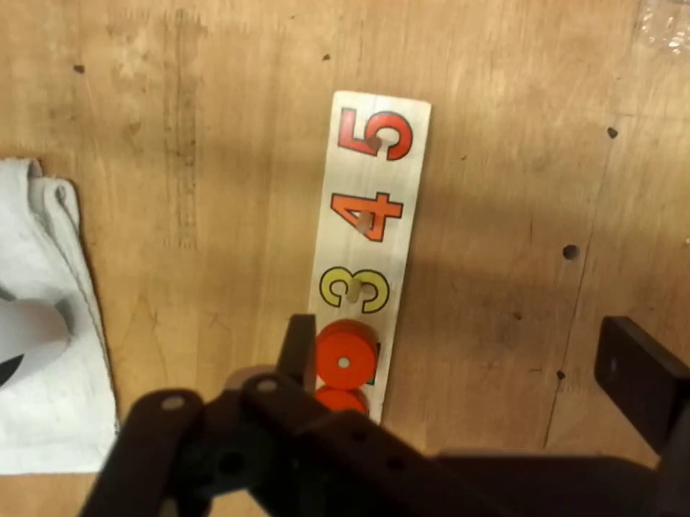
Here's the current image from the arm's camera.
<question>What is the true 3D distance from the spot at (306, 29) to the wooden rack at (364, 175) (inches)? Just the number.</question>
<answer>3.4</answer>
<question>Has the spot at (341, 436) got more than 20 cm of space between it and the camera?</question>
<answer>no</answer>
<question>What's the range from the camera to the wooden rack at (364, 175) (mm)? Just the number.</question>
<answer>295</answer>
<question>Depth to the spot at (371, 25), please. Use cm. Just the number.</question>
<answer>28.7</answer>
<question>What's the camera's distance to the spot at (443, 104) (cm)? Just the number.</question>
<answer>29.3</answer>
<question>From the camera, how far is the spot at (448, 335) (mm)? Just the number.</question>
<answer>322</answer>
